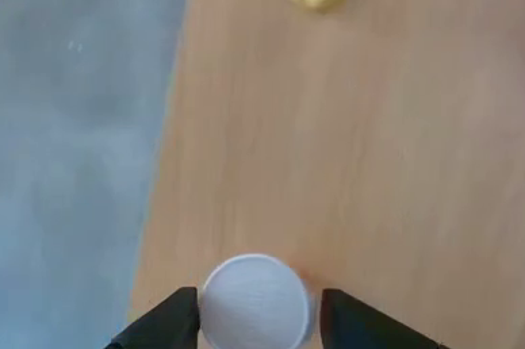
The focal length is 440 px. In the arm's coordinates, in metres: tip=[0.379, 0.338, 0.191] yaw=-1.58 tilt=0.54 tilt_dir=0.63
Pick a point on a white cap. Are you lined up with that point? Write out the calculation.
White cap: pixel (253, 307)
Going straight down, the gripper lands at: (268, 310)
Offset right in the image ≈ 0.000 m
Offset up in the image ≈ 0.001 m
Image right, in the arm's axes = (cos(yaw), sin(yaw)) = (cos(-1.58), sin(-1.58)) = (-0.009, -1.000)
Image up, in the arm's axes = (-sin(yaw), cos(yaw)) = (1.000, -0.009)
Move = offset right × image right + offset up × image up = 0.000 × (-0.009, -1.000) + 0.001 × (1.000, -0.009) = (0.001, 0.000) m
New position = tip + move = (0.379, 0.338) + (0.001, 0.000) = (0.380, 0.338) m
Length of the move = √(0.001² + 0.000²) = 0.001 m
Lined up (within 0.02 m)? 0.001 < 0.02, so yes
